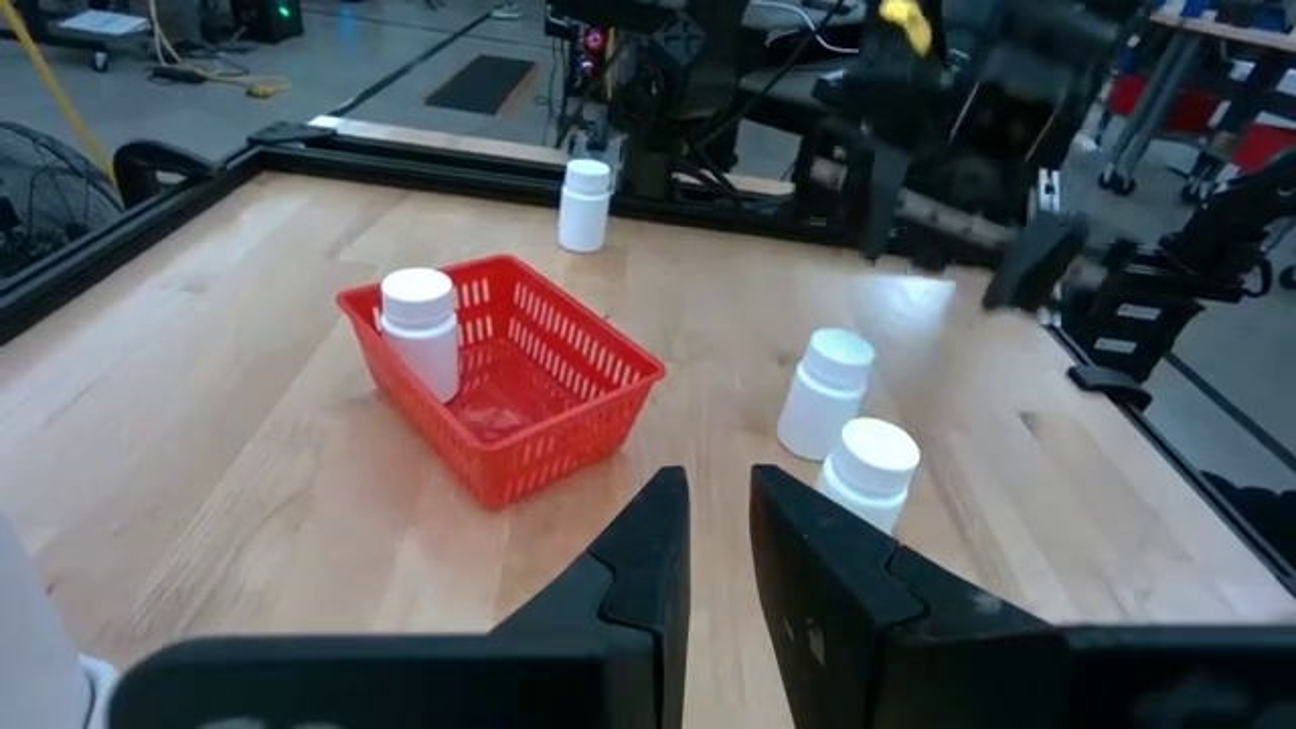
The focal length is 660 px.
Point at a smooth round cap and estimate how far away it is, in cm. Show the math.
Location: (416, 286)
Endpoints: (383, 297), (452, 297)
Size in the image = 452 - 383 = 69 px
Real size ~ 3.4 cm
Distance = focal length * real size / size in the image = 660 * 3.4 / 69 = 32.5 cm
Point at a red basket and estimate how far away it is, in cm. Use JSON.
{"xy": [555, 373], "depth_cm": 40.5}
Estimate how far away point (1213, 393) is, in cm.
209.0
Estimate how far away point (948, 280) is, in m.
0.633
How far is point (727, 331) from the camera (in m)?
0.498
